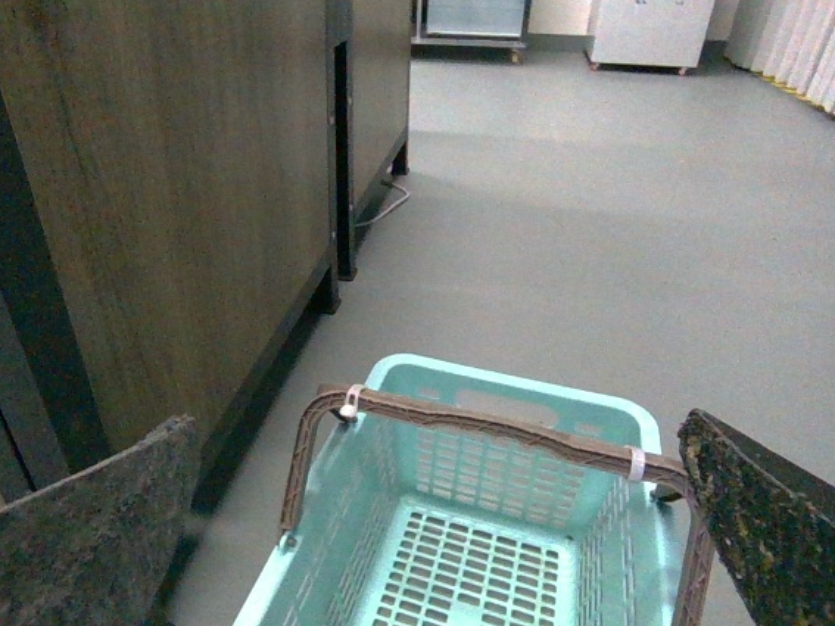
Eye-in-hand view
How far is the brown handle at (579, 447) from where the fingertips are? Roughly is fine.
0.31 m
